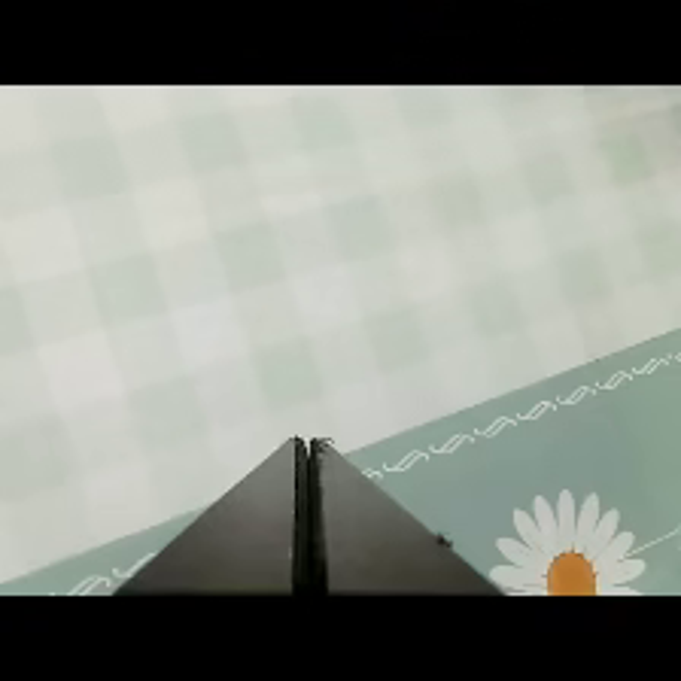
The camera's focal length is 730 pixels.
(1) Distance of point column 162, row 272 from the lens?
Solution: 43.7 centimeters.
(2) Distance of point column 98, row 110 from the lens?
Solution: 44.2 centimeters.
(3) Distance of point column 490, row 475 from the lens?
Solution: 47.8 centimeters.
